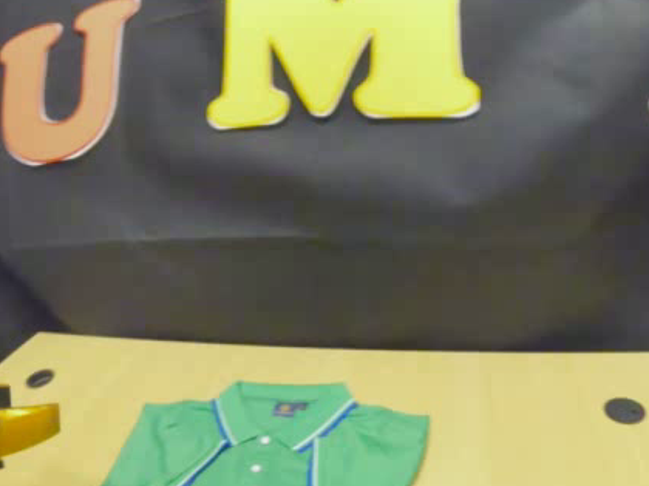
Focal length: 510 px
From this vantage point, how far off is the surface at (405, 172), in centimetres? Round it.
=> Approximately 61 cm.
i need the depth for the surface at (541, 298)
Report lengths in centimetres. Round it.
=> Maybe 62 cm.
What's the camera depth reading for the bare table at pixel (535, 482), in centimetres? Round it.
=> Estimated at 40 cm.
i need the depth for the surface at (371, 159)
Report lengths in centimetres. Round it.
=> Roughly 62 cm.
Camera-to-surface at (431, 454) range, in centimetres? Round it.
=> The depth is 47 cm.
